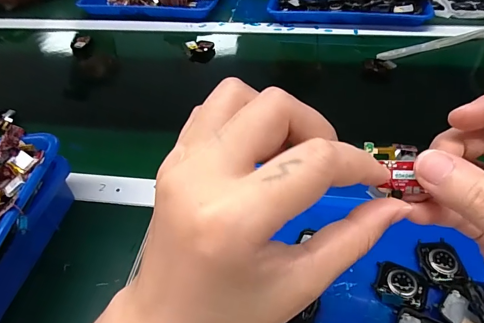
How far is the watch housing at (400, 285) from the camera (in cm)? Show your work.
Endpoints: (373, 283), (427, 295)
Actual size ≈ 5.0 cm
Size in pixels = sqrt((427 - 373)^2 + (295 - 283)^2) = 55 px
Focal length ≈ 350 px
Distance = focal length * actual size / size in pixels = 350 * 5.0 / 55 = 31.8 cm
